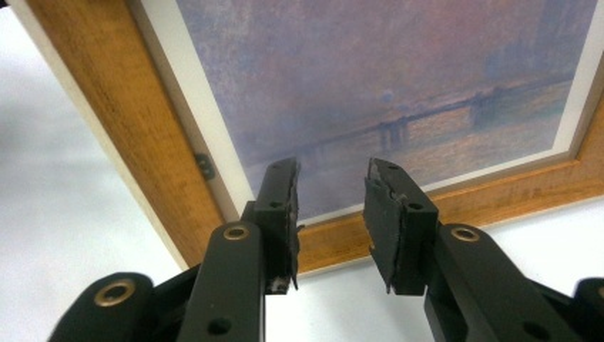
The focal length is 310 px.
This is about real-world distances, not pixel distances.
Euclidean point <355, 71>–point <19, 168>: 29cm
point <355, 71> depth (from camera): 10cm
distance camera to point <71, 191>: 23cm
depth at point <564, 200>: 18cm
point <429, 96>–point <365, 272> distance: 10cm
